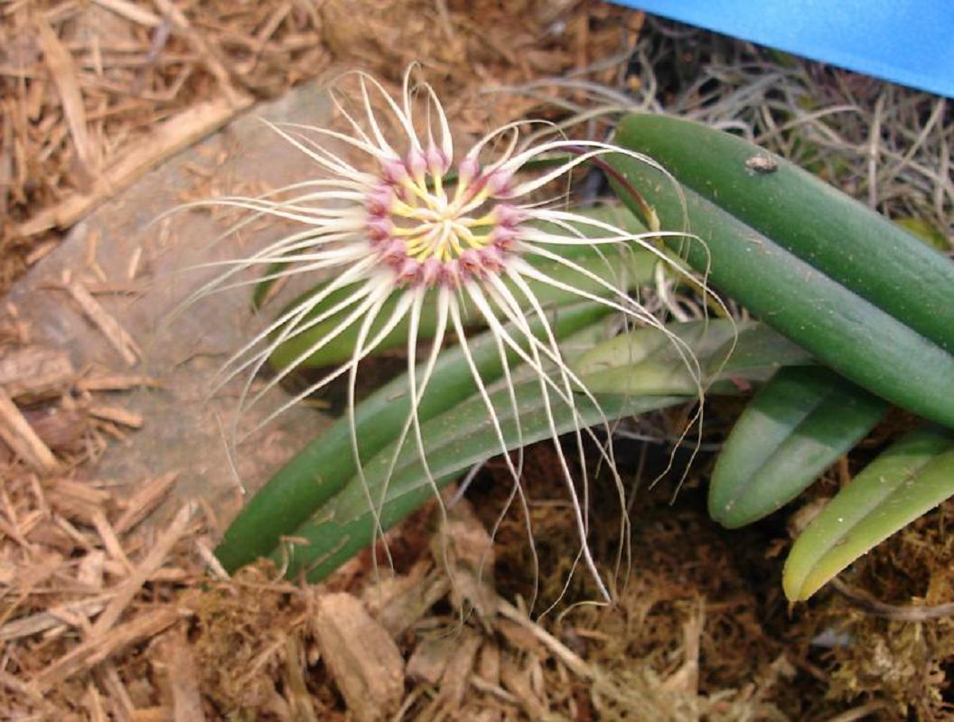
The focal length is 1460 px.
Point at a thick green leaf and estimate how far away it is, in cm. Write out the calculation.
Location: (444, 466)
Endpoints: (273, 555), (679, 398)
Span in the image = √((679 - 273)² + (555 - 398)²) = 435 px
Physical span ≈ 12.3 cm
Depth = focal length · physical span / span in the image = 1460 · 12.3 / 435 = 41.3 cm
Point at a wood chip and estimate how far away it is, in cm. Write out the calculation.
Location: (138, 162)
Endpoints: (23, 237), (243, 96)
Span in the image = √((243 - 23)² + (237 - 96)²) = 261 px
Physical span ≈ 8.9 cm
Depth = focal length · physical span / span in the image = 1460 · 8.9 / 261 = 49.8 cm
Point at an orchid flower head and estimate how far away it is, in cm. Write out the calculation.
Location: (438, 258)
Endpoints: (274, 129), (697, 377)
Span in the image = √((697 - 274)² + (377 - 129)²) = 490 px
Physical span ≈ 12.8 cm
Depth = focal length · physical span / span in the image = 1460 · 12.8 / 490 = 38.1 cm
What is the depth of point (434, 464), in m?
0.40
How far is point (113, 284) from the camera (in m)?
0.48
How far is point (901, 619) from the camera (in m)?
0.41
